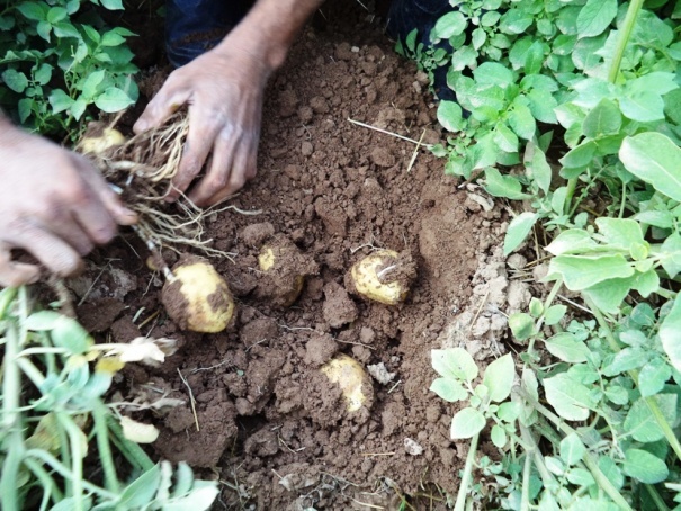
- Could you tell me the width of the freshly dug potato at pixel (x=198, y=297)? Roughly is fine. Don't use digits.
- six centimetres
- What's the distance to the green leaf at pixel (x=589, y=269) from the camera position? Roughly is fine. Don't use digits.
- eighty-one centimetres
- Along whichever side is longest, how long is the green leaf at pixel (x=589, y=269)? Roughly is fine. Don't use digits.
- seven centimetres
